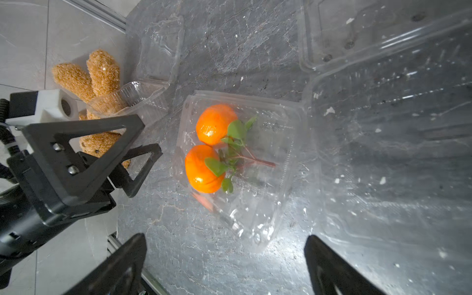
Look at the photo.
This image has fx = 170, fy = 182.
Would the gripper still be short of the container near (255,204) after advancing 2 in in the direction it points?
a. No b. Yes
b
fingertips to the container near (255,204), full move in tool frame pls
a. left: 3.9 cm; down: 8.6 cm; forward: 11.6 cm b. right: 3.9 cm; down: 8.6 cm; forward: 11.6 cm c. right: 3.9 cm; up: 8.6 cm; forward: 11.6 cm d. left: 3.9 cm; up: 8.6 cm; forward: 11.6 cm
b
